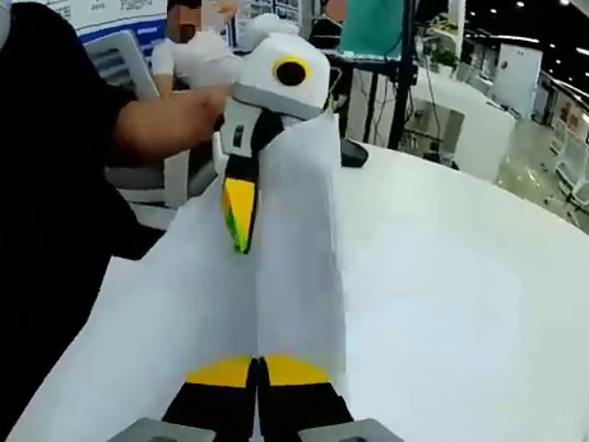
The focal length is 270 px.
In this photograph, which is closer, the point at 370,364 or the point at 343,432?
the point at 343,432

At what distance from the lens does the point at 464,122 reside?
1431mm

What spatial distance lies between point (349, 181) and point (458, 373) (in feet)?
0.911

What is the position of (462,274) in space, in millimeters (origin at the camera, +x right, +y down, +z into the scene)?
(187, 55, 250)

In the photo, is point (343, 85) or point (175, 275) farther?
point (343, 85)

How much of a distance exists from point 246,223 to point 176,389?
14.0 centimetres

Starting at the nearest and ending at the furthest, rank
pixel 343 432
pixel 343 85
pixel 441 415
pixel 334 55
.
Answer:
pixel 343 432 < pixel 441 415 < pixel 334 55 < pixel 343 85

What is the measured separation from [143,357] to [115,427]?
65mm

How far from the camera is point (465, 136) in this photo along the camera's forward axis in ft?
4.856

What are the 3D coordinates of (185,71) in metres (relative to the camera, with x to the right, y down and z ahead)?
(-0.524, -0.772, 1.130)

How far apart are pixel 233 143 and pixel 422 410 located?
26.8cm

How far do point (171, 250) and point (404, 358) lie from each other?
0.241 m

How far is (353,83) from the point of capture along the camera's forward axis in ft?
5.087

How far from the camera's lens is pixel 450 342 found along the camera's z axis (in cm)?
19.1

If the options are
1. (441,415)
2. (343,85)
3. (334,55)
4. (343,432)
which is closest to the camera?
(343,432)

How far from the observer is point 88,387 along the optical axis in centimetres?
13.2

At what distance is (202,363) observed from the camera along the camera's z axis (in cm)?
16.9

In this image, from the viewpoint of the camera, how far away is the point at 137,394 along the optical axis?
5.52 inches

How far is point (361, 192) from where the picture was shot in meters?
0.349

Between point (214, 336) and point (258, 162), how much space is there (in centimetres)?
14.7

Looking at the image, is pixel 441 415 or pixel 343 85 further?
pixel 343 85

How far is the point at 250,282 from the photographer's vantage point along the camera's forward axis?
0.760 ft

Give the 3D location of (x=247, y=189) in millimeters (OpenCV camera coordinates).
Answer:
(-37, -26, 211)
